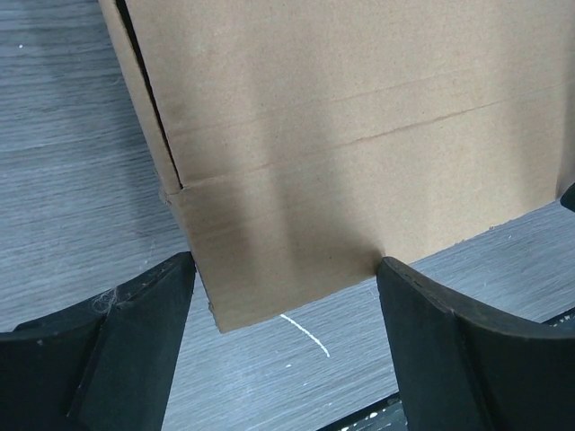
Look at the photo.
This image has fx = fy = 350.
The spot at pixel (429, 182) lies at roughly 14.7 cm from the camera.
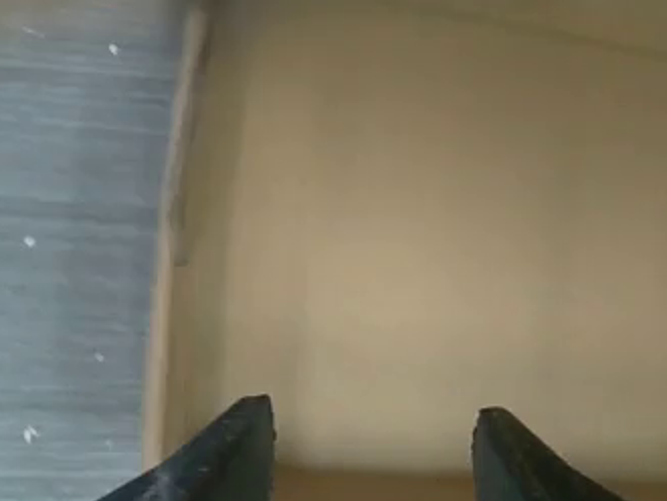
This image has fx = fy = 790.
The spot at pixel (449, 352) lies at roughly 30.2 cm from the camera.
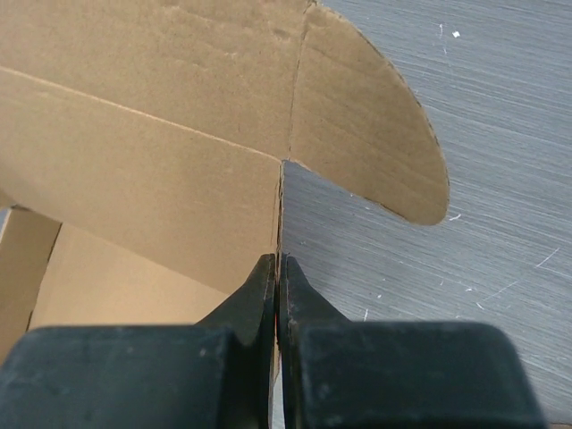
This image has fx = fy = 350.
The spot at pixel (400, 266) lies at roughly 35.6 cm from the camera.
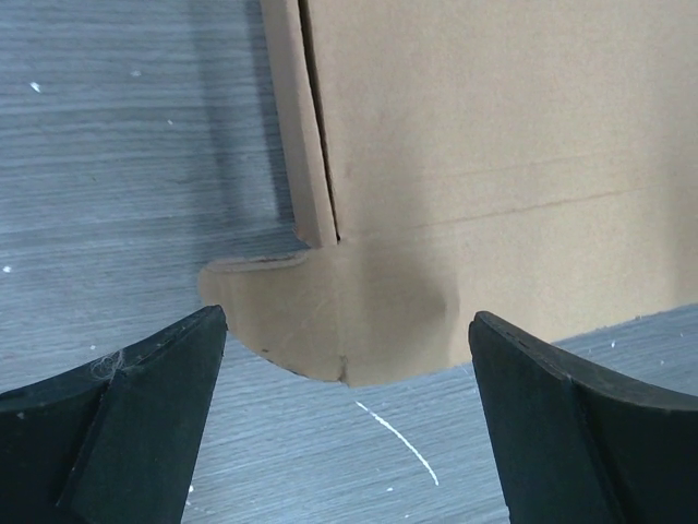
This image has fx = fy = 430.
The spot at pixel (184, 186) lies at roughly 18.5 cm from the camera.
